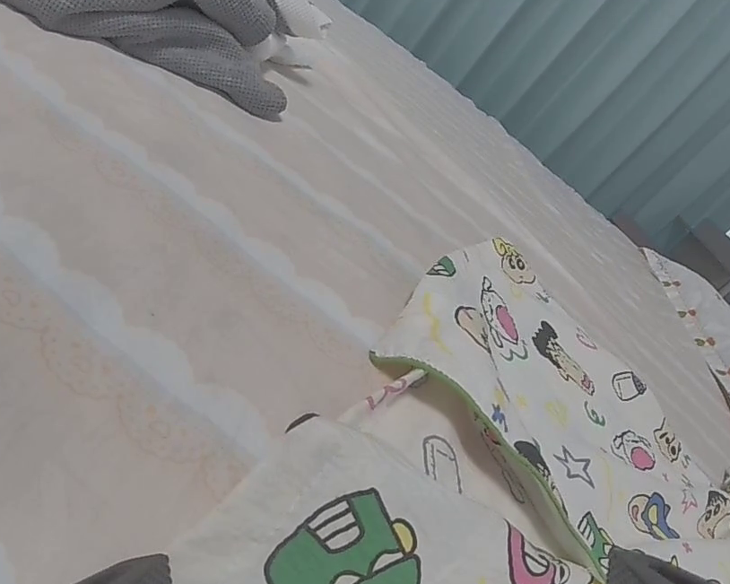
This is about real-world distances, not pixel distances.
> If I drew a straight line from pixel x=418, y=70 to pixel x=543, y=310, how long would it be? Reply in plain English.
I get 0.803 meters.
> How far does pixel x=117, y=387 sit from pixel x=15, y=155? Reply in plain English.
That's roughly 0.109 meters.
> What's nearer the camera in this picture, pixel x=418, y=70 or pixel x=96, y=3? Reply in plain English.
Pixel x=96, y=3, by the look of it.
> How much distance separates the camera from pixel x=15, y=155? Reply in plain English.
About 0.153 meters from the camera.
> For this image, determine the depth of pixel x=543, y=310. Reply in plain English.
It's about 0.339 meters away.
